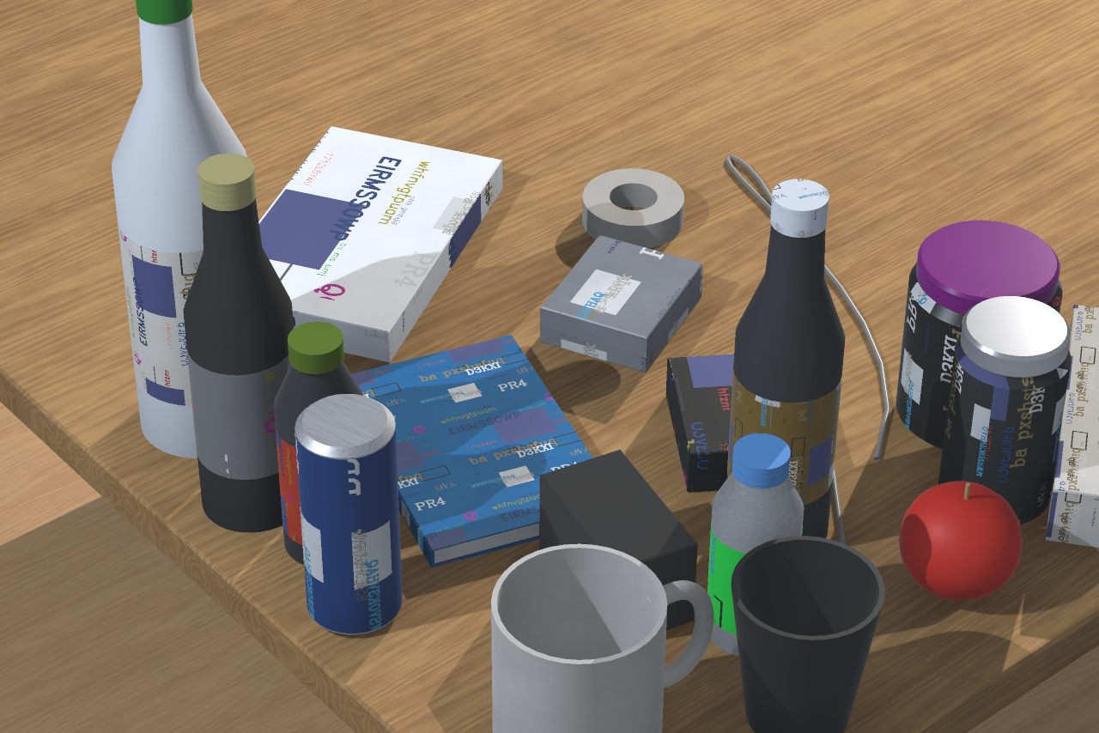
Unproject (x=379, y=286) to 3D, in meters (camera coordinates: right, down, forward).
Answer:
(-0.107, -0.051, 1.705)

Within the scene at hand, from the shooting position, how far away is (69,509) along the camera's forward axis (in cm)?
261.7

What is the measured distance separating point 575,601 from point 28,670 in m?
1.143

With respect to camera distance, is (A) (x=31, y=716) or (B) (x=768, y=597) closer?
(B) (x=768, y=597)

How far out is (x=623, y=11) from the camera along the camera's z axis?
2.023 meters

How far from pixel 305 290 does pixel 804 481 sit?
37.2 centimetres

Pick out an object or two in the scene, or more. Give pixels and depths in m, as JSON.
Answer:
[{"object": "mug", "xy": [585, 624], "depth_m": 1.427}]

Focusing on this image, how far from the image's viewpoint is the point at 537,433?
1608 millimetres

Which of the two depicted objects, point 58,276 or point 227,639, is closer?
point 58,276

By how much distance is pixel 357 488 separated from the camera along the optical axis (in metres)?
1.420

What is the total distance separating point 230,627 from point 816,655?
120.4cm

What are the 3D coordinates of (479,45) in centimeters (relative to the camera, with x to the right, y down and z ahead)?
(-5.1, -23.5, 198.3)

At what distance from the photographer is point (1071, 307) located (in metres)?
1.731

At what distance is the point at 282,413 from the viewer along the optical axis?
1.477m

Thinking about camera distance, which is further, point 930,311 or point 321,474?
point 930,311

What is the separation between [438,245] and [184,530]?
0.940 ft

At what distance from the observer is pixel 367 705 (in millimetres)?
1447

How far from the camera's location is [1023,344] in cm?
149.2
